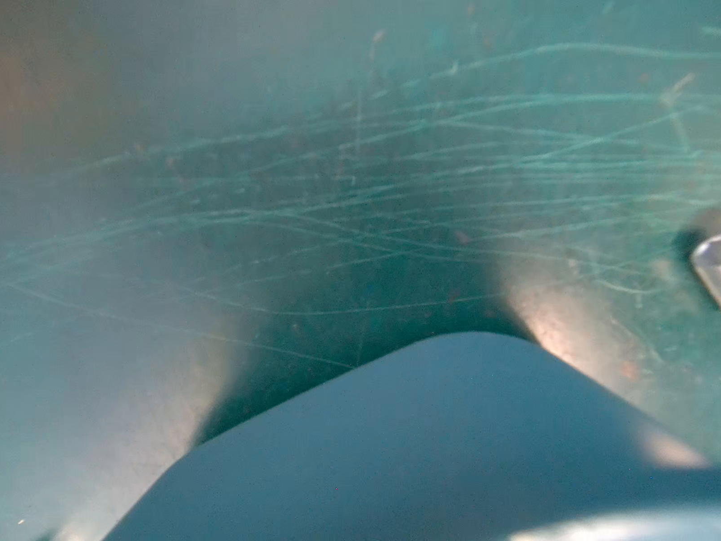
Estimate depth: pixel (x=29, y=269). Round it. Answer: 3in
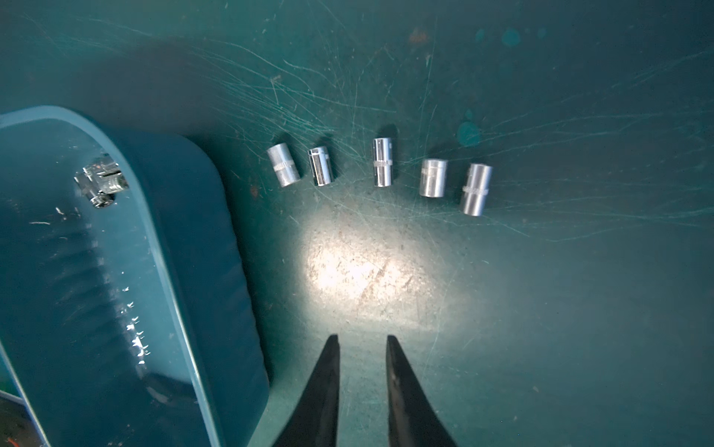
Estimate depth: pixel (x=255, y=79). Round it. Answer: 6in
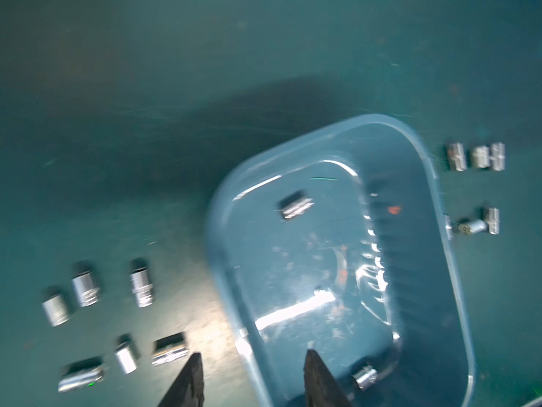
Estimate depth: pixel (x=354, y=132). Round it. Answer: 7in
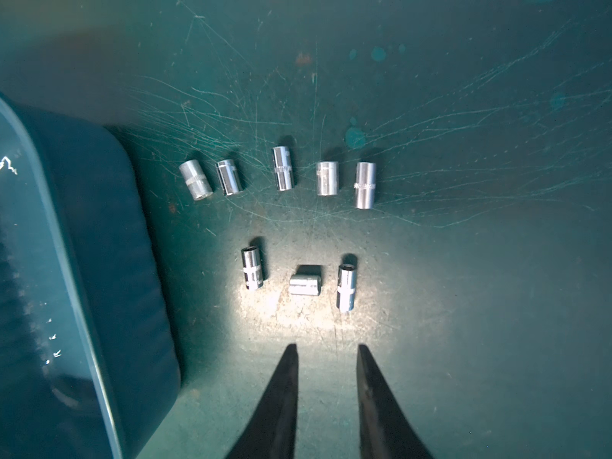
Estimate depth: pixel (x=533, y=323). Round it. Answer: 6in
